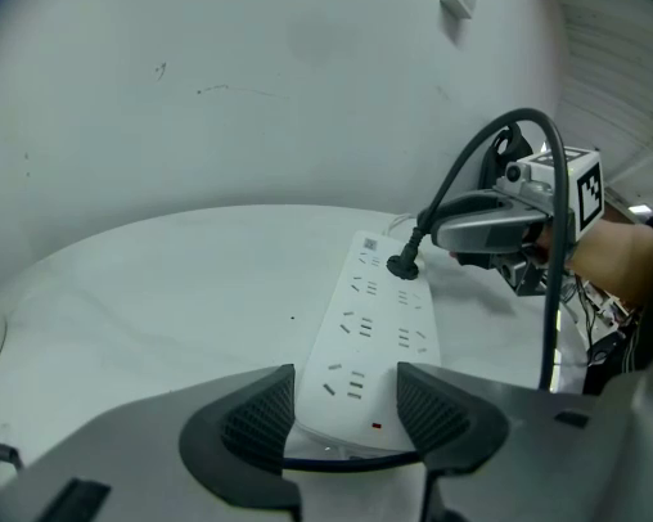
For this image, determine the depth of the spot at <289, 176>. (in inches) Looks like 14.0 in.
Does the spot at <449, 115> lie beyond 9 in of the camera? Yep
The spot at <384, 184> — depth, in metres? I'd say 0.478 m.
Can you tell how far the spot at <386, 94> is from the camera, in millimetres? Somewhere near 328 mm.
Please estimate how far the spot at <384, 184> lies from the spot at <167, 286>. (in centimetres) Straight line: 49.3 cm.
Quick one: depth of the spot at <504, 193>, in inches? Roughly 5.9 in.
